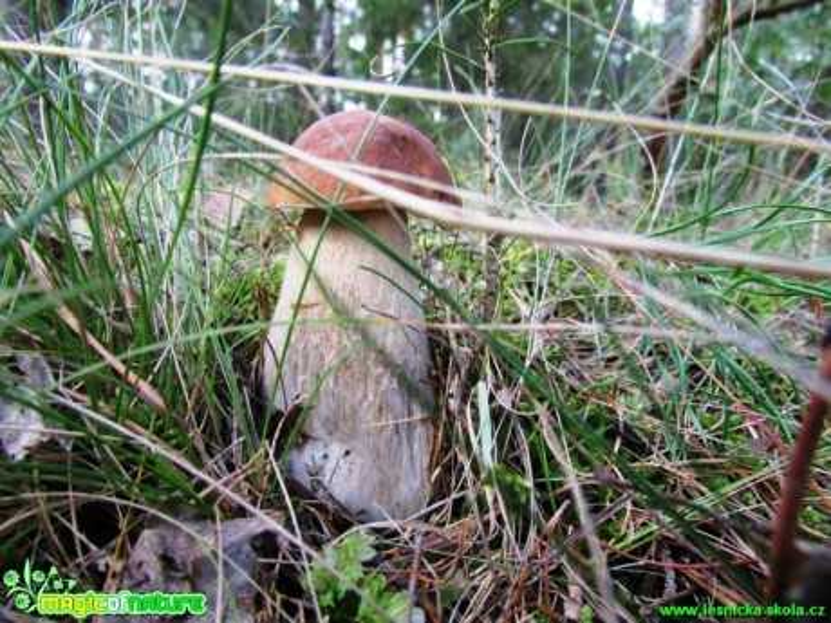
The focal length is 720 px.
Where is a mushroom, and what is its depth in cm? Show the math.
Pixel: (356, 324)
Edges: (353, 111), (356, 515)
Span in the image = √((356 - 353)² + (515 - 111)²) = 404 px
Actual span ≈ 12.9 cm
Distance from the camera = focal length · actual span / span in the image = 720 · 12.9 / 404 = 23.0 cm
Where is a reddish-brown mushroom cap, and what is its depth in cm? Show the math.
Pixel: (371, 154)
Edges: (284, 167), (441, 156)
Span in the image = √((441 - 284)² + (167 - 156)²) = 157 px
Actual span ≈ 4.8 cm
Distance from the camera = focal length · actual span / span in the image = 720 · 4.8 / 157 = 22.0 cm
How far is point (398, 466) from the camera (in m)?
0.229
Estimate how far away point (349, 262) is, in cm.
23.5
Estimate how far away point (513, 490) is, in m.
0.215
